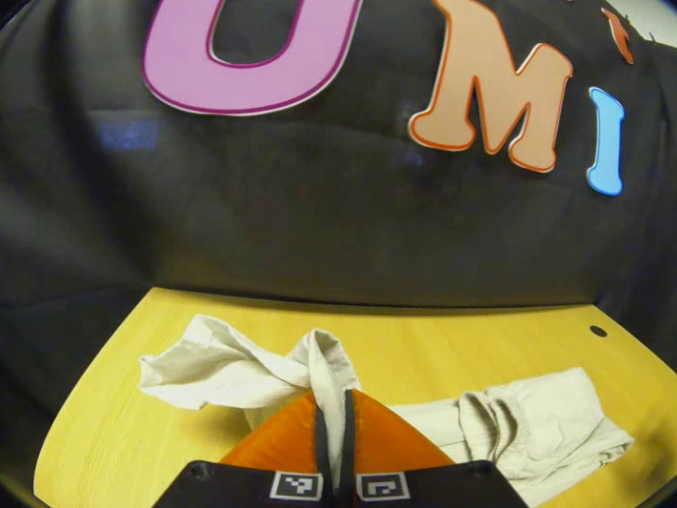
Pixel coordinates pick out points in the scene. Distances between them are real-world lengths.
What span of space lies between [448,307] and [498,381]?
211 mm

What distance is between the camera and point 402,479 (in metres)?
0.06

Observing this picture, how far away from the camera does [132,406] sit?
24.6 cm

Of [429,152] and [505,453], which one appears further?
[429,152]

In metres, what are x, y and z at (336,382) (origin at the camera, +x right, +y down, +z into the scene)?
(-0.001, 0.072, 0.138)

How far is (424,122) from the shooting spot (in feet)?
1.20

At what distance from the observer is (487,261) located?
0.49 meters

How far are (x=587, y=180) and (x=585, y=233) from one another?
0.13m

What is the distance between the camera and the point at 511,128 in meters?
0.38

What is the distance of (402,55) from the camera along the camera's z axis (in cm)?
31.4

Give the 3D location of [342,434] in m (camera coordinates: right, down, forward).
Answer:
(0.001, 0.077, 0.097)

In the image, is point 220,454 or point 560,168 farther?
point 560,168

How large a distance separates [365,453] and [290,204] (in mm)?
364

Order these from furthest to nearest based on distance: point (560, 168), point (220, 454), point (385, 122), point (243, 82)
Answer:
point (560, 168) > point (385, 122) > point (243, 82) > point (220, 454)

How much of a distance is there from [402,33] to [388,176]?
236 millimetres

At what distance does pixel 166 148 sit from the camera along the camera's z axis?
0.33 meters

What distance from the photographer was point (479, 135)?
0.39 m

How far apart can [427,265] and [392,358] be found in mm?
178

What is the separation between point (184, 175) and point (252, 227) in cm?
12.6

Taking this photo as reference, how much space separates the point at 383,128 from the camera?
1.199 ft

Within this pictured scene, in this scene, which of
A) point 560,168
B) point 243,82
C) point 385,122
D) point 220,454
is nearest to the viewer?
point 220,454

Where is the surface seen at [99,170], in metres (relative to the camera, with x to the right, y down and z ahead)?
(-0.334, -0.135, 0.315)

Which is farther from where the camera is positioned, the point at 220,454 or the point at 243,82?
the point at 243,82
